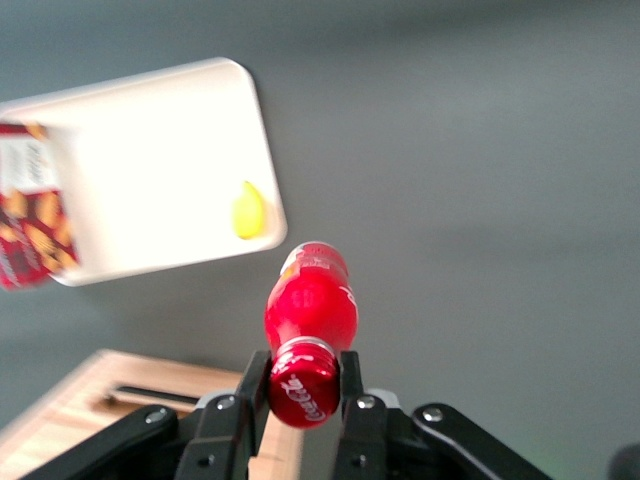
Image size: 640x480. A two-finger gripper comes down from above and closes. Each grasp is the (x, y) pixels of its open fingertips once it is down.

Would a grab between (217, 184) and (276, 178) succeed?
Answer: No

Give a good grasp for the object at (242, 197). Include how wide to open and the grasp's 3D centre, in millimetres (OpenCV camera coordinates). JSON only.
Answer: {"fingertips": [[227, 210], [273, 207]], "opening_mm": 68, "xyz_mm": [-107, -46, 558]}

